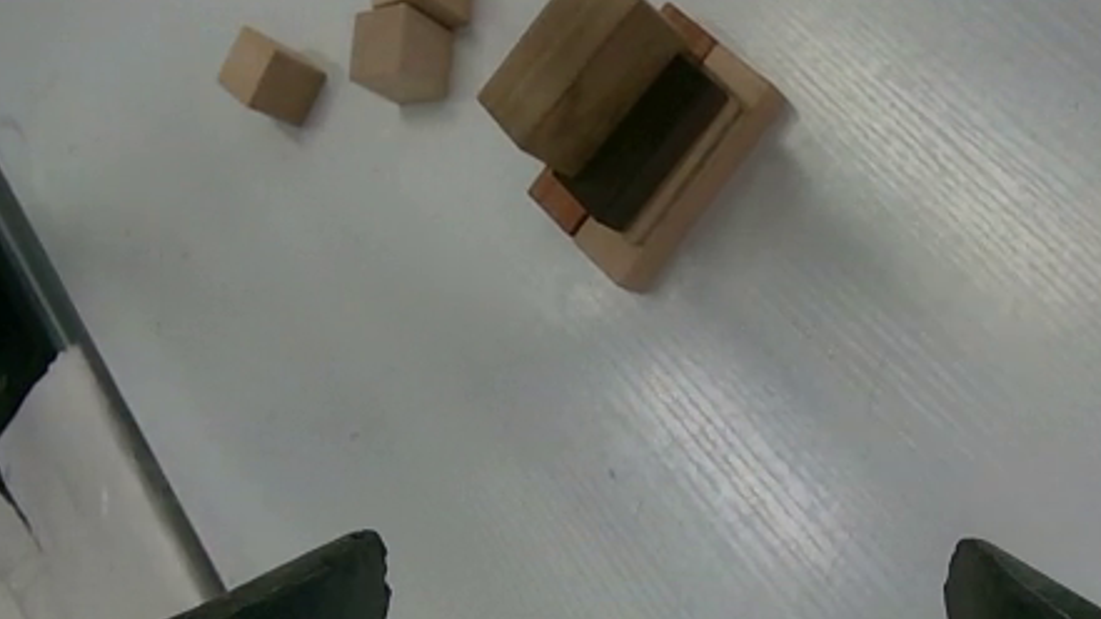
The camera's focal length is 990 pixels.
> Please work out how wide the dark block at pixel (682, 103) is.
Roughly 2.2cm
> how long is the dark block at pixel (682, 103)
Roughly 5.9cm
